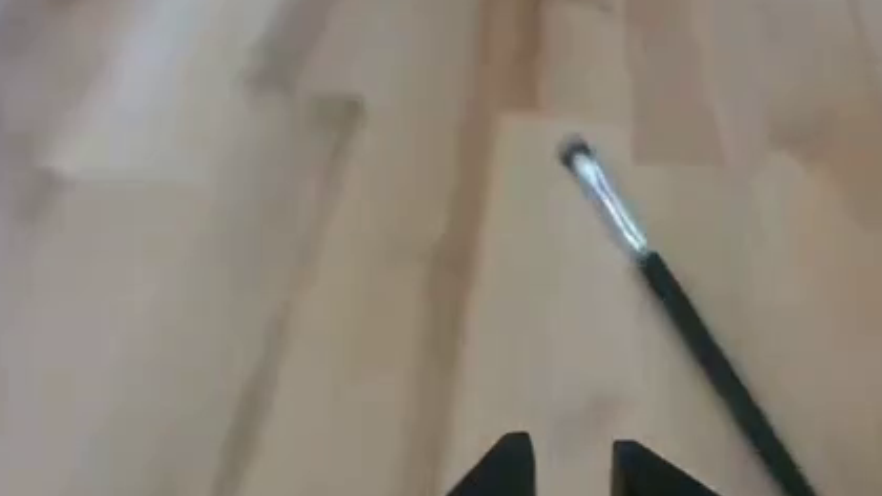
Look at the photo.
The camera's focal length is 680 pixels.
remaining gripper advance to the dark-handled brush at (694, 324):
2.8 inches.
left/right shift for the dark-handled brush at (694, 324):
Right: 1.4 inches.
